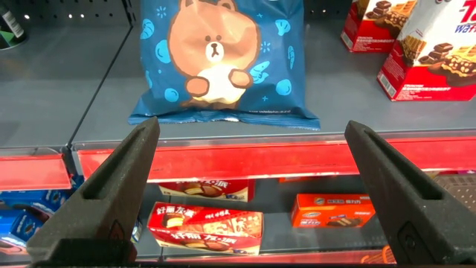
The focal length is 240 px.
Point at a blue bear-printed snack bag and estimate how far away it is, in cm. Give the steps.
Location: (222, 45)
Edge pixels: (141, 59), (303, 64)
Span in the image = √((303 - 141)² + (64 - 59)²) = 162 px
Actual span ≈ 16.7 cm
Depth = focal length × actual span / span in the image = 240 × 16.7 / 162 = 24.7 cm
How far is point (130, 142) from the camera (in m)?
0.098
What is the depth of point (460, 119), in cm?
26.8
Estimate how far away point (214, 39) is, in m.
0.224
